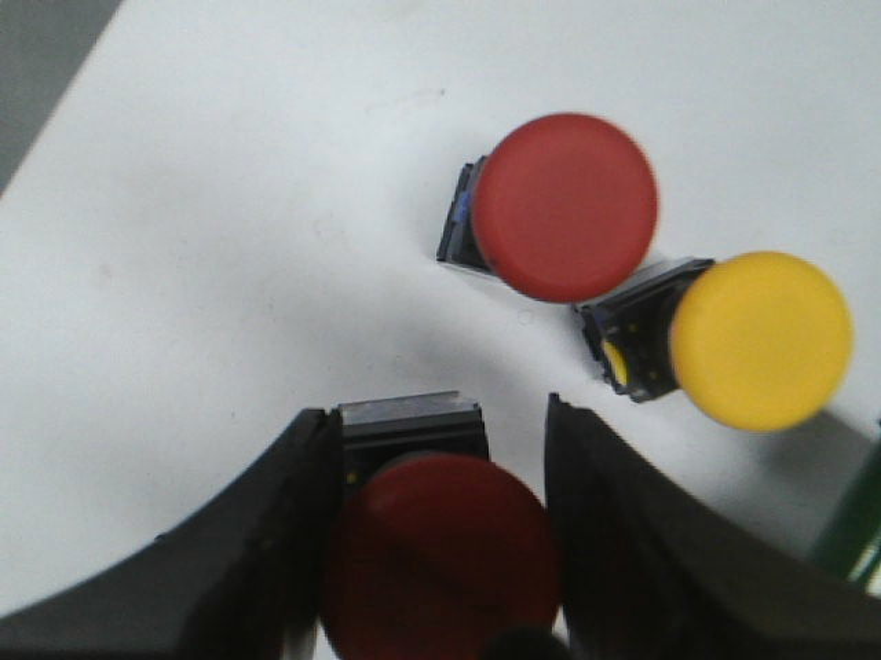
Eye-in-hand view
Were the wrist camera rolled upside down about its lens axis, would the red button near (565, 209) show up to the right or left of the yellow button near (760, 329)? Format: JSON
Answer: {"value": "right"}
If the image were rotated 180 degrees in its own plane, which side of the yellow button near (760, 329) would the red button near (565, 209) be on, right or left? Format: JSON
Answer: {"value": "right"}
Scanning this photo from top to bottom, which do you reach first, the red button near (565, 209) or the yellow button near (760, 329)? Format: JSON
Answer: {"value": "the red button"}
